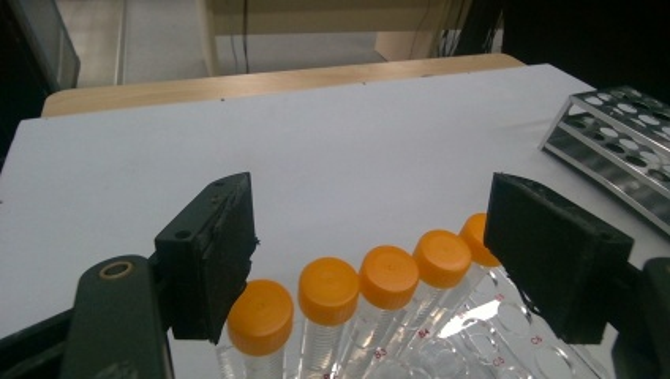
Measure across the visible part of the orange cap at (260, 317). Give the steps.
Real size ≈ 2.2 cm
Edge pixels: (260, 280), (260, 354)
Apparent size = 354 − 280 = 74 px
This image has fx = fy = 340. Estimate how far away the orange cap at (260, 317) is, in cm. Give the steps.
Depth = focal length × real size ÷ apparent size = 340 × 2.2 ÷ 74 = 10.1 cm
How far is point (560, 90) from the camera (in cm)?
55.7
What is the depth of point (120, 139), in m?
0.346
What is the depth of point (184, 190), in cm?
30.5
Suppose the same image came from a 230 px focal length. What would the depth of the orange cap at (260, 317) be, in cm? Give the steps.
Depth = focal length × real size ÷ apparent size = 230 × 2.2 ÷ 74 = 6.8 cm
